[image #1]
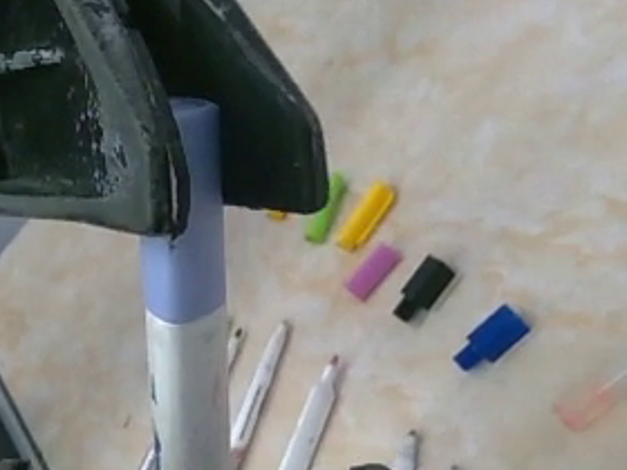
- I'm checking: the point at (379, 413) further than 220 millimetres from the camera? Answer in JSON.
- {"answer": true}
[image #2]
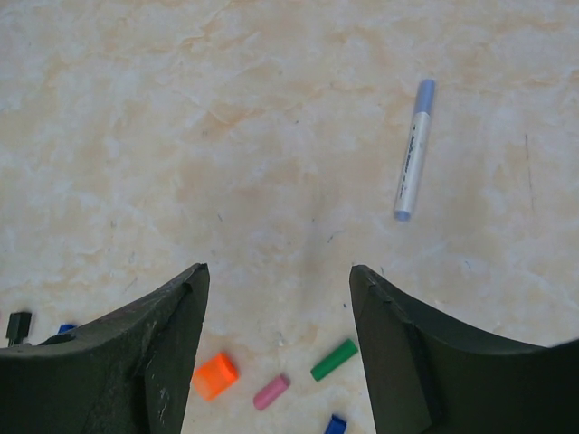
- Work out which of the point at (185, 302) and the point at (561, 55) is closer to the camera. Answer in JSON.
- {"answer": "point at (185, 302)"}
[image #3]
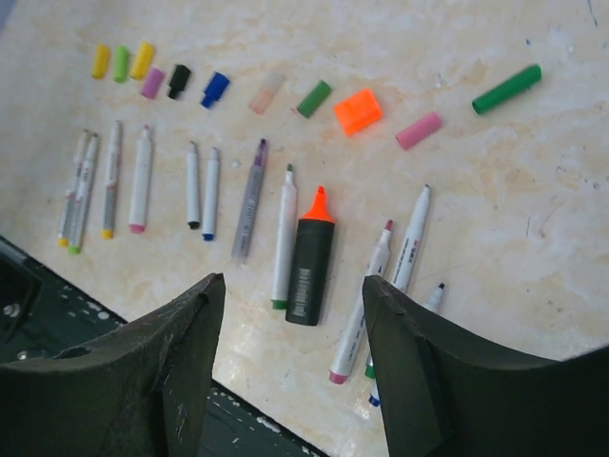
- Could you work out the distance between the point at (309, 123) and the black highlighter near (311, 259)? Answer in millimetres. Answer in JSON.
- {"answer_mm": 116}
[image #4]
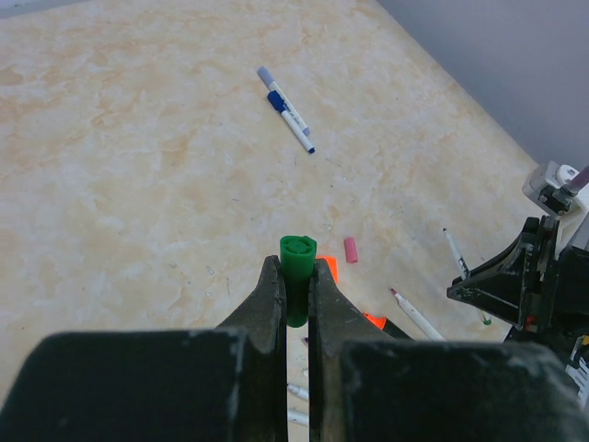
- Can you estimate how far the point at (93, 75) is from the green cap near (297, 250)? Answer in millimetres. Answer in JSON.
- {"answer_mm": 442}
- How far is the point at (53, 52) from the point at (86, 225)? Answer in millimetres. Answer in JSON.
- {"answer_mm": 230}
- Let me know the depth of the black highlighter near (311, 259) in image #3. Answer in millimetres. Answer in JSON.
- {"answer_mm": 259}
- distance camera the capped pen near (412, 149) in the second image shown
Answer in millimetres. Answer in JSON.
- {"answer_mm": 302}
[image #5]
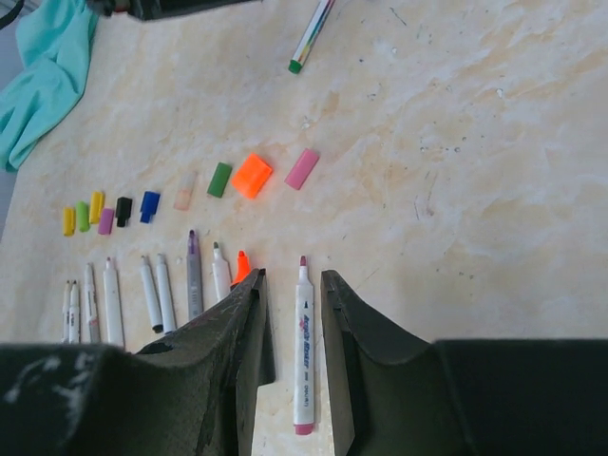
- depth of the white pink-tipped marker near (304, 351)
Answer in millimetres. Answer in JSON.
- {"answer_mm": 241}
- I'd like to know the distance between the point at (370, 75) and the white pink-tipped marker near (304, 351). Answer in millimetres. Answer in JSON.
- {"answer_mm": 200}
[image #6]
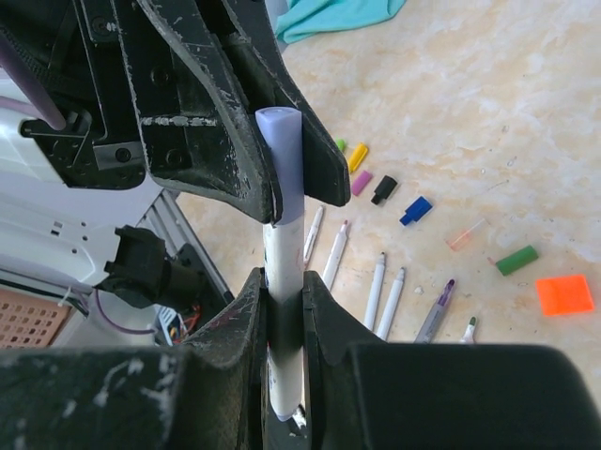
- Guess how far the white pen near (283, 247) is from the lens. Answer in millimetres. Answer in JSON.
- {"answer_mm": 110}
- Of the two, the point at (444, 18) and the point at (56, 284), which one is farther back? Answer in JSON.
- {"answer": "point at (56, 284)"}
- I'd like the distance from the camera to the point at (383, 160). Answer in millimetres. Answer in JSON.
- {"answer_mm": 433}
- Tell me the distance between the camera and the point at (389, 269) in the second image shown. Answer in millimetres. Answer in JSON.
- {"answer_mm": 292}
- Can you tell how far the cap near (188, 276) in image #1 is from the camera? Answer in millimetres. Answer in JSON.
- {"answer_mm": 121}
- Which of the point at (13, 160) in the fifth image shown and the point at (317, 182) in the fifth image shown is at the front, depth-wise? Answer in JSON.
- {"answer": "point at (317, 182) in the fifth image shown"}
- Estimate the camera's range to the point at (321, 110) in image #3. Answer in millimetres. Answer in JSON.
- {"answer_mm": 302}
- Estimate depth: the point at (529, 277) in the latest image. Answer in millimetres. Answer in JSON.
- {"answer_mm": 290}
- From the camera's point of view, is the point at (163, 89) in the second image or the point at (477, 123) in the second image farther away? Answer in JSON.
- {"answer": "point at (163, 89) in the second image"}
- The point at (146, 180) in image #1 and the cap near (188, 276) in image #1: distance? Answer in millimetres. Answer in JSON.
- {"answer_mm": 18}
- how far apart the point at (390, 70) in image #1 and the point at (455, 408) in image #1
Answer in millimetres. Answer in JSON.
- {"answer_mm": 237}
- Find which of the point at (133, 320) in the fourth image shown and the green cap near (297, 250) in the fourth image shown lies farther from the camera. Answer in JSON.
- {"answer": "point at (133, 320) in the fourth image shown"}
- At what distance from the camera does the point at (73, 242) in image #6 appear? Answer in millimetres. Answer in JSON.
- {"answer_mm": 404}
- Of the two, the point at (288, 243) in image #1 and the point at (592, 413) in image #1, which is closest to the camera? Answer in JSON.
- {"answer": "point at (592, 413) in image #1"}
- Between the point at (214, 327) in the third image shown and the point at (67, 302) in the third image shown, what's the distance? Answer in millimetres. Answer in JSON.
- {"answer_mm": 311}
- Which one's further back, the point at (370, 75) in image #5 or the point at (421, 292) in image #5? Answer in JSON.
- {"answer": "point at (370, 75) in image #5"}
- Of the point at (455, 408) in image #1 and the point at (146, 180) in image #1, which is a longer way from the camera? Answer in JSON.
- {"answer": "point at (455, 408) in image #1"}
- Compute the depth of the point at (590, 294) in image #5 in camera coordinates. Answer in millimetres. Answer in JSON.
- {"answer_mm": 170}
